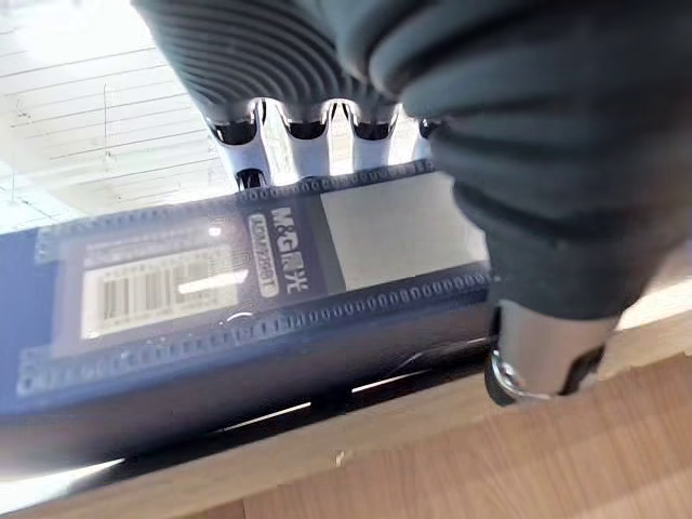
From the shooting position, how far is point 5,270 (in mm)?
86

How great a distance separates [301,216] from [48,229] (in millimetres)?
69

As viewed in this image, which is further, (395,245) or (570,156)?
(395,245)

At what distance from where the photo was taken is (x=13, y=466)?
0.094m

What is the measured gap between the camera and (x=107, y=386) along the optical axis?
0.262 feet

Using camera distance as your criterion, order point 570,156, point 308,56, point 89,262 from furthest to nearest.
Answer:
point 89,262, point 308,56, point 570,156

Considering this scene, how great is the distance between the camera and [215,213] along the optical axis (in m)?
0.096

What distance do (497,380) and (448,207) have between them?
0.175 ft

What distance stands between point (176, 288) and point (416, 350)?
7.4cm

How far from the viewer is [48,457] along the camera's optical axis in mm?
96

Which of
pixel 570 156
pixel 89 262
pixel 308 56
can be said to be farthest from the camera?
pixel 89 262

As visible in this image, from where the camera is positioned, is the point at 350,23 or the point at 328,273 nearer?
the point at 350,23

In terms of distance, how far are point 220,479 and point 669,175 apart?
5.62 inches

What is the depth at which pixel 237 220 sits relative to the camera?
96 millimetres

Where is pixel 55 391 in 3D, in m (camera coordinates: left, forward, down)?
(0.072, 0.079, 0.030)

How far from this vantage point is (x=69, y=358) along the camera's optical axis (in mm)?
81

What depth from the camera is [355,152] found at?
0.116 m

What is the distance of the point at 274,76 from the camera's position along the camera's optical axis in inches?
2.71

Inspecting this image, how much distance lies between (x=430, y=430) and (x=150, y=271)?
129 millimetres

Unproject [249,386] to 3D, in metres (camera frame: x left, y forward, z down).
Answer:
(0.031, 0.096, 0.034)

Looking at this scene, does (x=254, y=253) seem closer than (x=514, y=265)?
No

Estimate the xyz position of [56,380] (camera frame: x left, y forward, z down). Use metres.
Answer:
(0.073, 0.080, 0.027)
